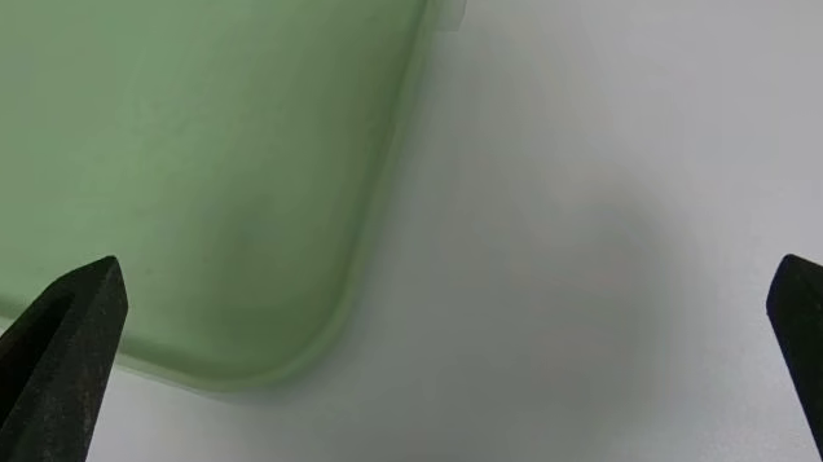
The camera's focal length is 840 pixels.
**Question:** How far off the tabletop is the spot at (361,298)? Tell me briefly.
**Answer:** Its height is 0.0 cm.

